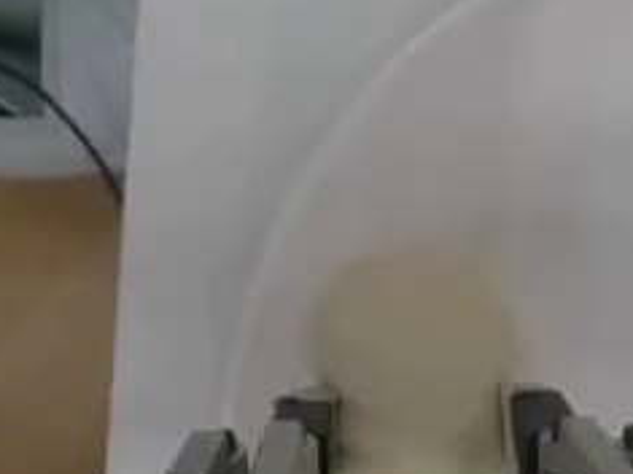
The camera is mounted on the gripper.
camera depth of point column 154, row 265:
29.8 cm.
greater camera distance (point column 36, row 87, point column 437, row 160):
Point column 36, row 87.
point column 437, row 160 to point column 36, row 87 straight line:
70.7 cm.
